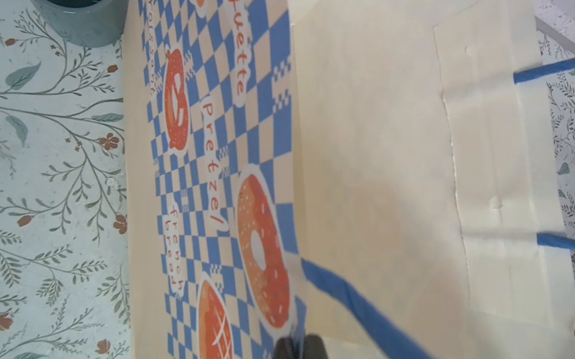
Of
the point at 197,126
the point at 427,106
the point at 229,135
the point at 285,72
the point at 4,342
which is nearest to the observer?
the point at 285,72

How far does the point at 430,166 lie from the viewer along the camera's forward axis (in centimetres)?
21.2

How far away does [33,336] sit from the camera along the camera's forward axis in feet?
1.053

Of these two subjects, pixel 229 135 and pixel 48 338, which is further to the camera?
pixel 48 338

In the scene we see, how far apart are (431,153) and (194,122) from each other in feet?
0.480

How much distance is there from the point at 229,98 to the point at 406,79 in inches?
5.84

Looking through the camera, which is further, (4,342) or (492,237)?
(4,342)

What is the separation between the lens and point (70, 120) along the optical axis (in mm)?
336

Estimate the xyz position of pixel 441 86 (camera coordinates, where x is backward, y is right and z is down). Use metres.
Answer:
(-0.200, 0.093, -0.053)

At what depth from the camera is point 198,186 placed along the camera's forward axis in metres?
0.151

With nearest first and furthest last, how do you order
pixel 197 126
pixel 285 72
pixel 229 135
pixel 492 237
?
pixel 285 72 < pixel 229 135 < pixel 197 126 < pixel 492 237

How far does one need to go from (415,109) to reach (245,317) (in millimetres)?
165

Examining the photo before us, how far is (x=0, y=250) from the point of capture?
1.037 ft

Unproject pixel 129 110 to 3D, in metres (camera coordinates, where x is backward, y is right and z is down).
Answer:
(-0.303, -0.137, -0.058)

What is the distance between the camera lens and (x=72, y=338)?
0.330 m

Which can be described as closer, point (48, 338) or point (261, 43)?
point (261, 43)

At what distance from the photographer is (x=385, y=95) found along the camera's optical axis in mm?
233

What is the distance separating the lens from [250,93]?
0.097m

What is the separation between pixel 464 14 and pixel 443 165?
80 millimetres

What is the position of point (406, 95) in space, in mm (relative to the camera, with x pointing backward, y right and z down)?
(-222, 79, -53)

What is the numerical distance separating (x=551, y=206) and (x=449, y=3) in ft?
0.389

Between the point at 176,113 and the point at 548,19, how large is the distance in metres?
0.694

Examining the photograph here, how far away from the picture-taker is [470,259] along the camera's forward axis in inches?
7.75
